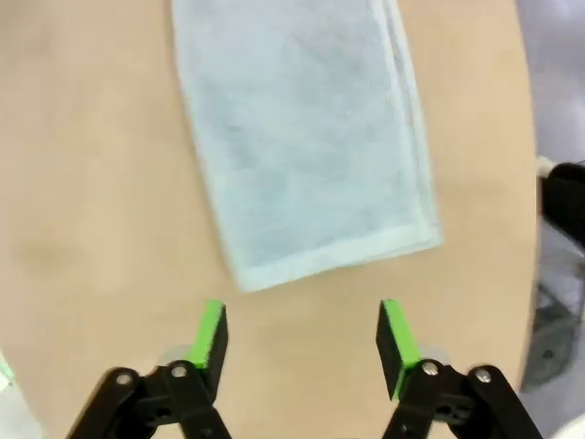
Input: Determine whether the spot at pixel [370, 432] is located at a distance greater than 60 centimetres from the camera.
a) Yes
b) No
Output: b
Input: 35 centimetres: is the spot at pixel [337, 22] farther than that from the camera?
a) No
b) Yes
Output: a
Input: What's the depth of the spot at pixel [576, 383] in this frame?
a) 143.6 centimetres
b) 97.2 centimetres
Output: a
